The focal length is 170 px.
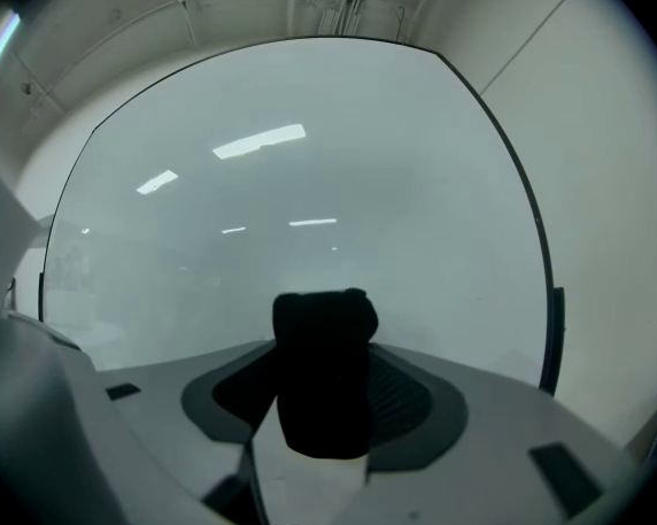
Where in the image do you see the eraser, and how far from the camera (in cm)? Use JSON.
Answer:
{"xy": [323, 365], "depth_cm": 8.7}

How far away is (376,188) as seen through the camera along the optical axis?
13.8 cm

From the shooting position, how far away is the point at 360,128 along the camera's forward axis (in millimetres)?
151

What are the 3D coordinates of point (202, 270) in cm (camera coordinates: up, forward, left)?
(-0.7, 12.4, 10.3)

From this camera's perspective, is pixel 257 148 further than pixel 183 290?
Yes

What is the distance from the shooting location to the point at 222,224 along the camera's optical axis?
131 mm

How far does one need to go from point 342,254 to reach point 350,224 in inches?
0.98

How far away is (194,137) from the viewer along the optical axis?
0.15 meters

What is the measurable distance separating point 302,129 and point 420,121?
141mm

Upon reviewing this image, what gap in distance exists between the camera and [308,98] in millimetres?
161

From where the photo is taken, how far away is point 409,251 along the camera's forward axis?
129 millimetres

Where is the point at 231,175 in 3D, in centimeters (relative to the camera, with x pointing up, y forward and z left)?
(8.2, 14.0, 9.2)

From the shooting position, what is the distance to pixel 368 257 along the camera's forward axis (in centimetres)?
12.8

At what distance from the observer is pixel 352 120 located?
153 mm

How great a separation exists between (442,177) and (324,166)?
0.381 ft

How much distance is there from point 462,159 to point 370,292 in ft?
0.60

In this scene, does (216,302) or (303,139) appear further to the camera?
(303,139)
